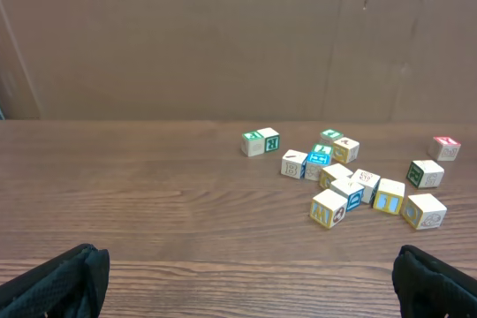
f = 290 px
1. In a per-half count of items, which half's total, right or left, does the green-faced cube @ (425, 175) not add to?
left
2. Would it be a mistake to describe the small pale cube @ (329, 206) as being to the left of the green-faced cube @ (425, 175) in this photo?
no
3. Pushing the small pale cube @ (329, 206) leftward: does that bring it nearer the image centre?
yes
